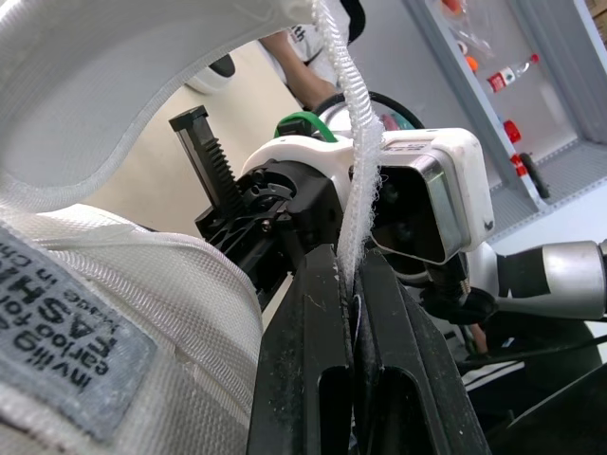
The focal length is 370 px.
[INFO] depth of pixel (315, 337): 6.2 cm.
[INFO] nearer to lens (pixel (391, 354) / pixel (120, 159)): Pixel (391, 354).
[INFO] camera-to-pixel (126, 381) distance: 6.9 cm.
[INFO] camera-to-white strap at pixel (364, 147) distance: 8.0 cm.
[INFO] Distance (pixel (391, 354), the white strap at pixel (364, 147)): 4.3 cm.
